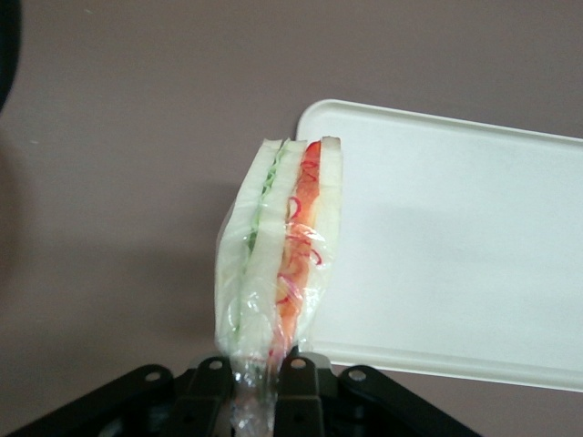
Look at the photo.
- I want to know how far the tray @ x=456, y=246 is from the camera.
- 37 centimeters.
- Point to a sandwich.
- x=281, y=264
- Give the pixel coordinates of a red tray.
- Not visible.
